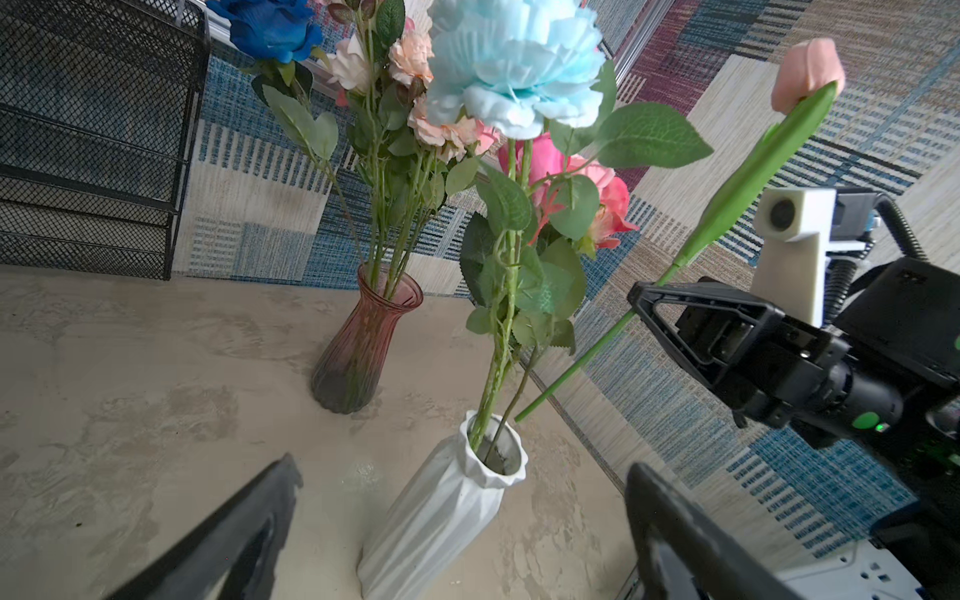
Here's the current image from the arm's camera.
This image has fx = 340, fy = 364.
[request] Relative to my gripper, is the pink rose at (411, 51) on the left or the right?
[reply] Left
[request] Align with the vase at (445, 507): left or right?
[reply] Left
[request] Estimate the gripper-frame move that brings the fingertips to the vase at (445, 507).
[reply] 0.017 m left, 0.202 m down, 0.120 m forward
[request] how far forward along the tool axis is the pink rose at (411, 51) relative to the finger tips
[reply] 0.332 m
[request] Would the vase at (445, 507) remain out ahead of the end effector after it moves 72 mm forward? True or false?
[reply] True
